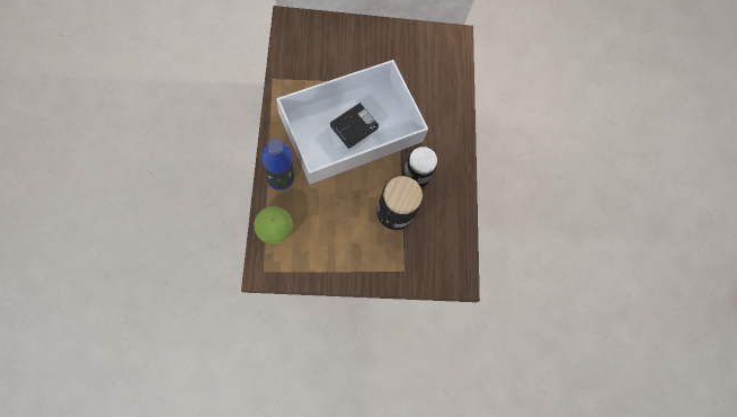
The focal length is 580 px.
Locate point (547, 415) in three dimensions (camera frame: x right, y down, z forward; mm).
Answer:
(582, 672, 1890)

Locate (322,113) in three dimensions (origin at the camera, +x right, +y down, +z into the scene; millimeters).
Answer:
(-111, -234, 1431)

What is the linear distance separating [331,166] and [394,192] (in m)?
0.17

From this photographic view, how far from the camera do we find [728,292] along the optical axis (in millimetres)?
2066

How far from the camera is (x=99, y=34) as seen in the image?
2160 millimetres

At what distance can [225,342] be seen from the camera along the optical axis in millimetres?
1879

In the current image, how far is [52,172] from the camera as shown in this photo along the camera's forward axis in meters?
1.99

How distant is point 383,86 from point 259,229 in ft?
1.60

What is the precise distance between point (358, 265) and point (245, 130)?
96.4cm

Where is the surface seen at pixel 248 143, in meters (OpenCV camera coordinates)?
(-0.423, -0.231, 2.082)

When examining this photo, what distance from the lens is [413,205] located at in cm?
123.7

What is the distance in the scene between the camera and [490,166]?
84.07 inches

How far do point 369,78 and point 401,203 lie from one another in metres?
0.38

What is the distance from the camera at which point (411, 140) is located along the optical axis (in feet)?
4.55

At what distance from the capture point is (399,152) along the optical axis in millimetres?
1420

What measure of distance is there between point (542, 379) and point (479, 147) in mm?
844

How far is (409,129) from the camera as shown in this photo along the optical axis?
1.44m

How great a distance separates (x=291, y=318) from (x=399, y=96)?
0.85m
